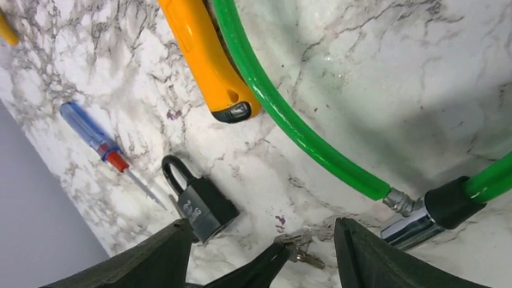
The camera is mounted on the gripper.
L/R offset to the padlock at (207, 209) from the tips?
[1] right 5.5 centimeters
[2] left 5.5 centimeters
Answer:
2
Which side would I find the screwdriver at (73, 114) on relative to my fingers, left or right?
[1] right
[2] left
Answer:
2
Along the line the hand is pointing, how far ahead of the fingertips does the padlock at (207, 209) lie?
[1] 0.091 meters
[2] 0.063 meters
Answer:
1
